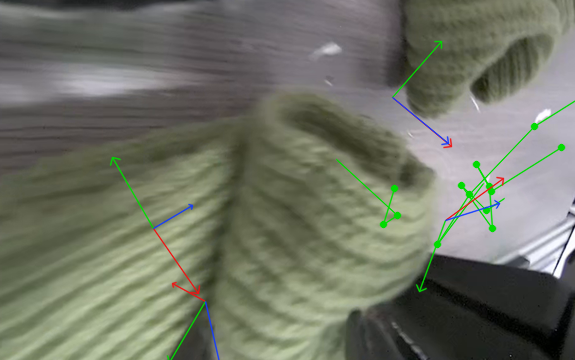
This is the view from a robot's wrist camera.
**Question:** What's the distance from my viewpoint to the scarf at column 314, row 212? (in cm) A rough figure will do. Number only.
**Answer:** 11

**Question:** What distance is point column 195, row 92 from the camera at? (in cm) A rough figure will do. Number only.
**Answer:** 14

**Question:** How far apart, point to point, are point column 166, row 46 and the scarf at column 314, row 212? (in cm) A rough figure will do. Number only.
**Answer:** 6

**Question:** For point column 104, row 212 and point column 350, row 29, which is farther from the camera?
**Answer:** point column 350, row 29

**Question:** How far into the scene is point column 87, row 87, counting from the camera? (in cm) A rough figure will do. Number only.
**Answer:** 12

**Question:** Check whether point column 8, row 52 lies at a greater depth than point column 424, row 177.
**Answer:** No

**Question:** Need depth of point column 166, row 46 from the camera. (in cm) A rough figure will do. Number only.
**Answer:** 12

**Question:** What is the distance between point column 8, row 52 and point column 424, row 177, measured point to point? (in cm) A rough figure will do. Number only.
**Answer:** 11

